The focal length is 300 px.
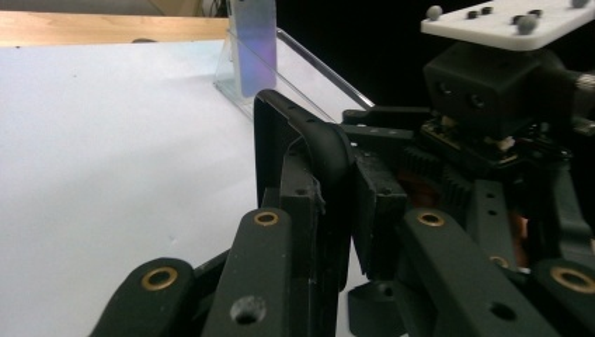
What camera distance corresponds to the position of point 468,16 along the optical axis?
4.99 inches

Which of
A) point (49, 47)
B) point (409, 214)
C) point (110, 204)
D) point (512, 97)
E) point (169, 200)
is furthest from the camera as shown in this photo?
point (49, 47)

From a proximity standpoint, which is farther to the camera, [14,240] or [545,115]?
[14,240]

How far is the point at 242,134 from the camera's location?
33.9 centimetres

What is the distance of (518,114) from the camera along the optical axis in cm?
12.3

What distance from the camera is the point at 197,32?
49.4cm

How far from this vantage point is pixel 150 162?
26.4 centimetres

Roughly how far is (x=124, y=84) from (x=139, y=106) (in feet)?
0.11

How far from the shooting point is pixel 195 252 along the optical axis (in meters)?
0.23

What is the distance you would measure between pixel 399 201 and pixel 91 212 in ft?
0.72

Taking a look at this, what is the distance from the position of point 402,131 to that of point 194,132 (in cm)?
21.6

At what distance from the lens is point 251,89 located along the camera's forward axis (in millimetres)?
380

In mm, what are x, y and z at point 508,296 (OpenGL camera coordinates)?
(34, -21, -48)

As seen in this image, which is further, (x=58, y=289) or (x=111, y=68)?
(x=111, y=68)

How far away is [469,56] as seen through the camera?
131 millimetres

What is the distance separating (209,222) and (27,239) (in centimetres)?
11.4

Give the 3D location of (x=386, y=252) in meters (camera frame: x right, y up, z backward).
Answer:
(0.024, -0.023, -0.081)

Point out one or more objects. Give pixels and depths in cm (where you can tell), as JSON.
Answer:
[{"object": "case", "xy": [298, 134]}, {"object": "phone", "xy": [253, 42], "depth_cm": 36.1}]
